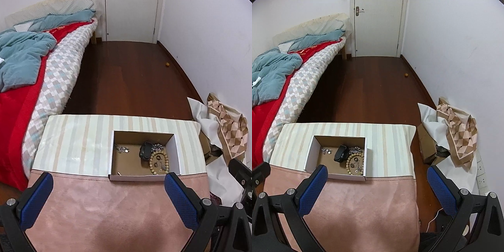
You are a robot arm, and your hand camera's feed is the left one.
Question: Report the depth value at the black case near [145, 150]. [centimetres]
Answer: Close to 35.2 centimetres.

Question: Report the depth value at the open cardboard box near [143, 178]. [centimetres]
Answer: Close to 31.2 centimetres.

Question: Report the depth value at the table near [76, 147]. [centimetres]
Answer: Close to 39.0 centimetres.

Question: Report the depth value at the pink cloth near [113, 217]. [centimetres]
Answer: Close to 28.8 centimetres.

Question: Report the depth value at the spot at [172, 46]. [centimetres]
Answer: Close to 157.7 centimetres.

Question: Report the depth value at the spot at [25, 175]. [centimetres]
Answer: Close to 32.9 centimetres.

